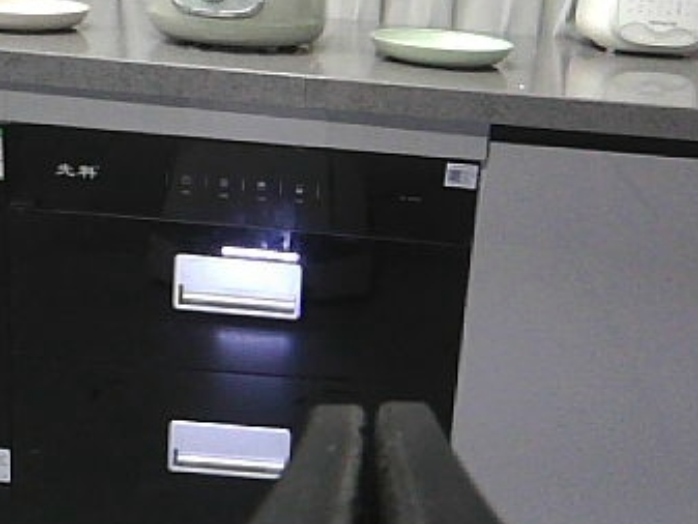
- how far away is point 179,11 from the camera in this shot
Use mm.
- around 1314 millimetres
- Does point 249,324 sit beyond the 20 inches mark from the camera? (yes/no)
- yes
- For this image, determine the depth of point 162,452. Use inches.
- around 55.8 inches
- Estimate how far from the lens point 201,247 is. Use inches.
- around 51.6 inches
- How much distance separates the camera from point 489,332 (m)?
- around 1.325 metres
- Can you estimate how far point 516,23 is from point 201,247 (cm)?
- around 79.3 centimetres
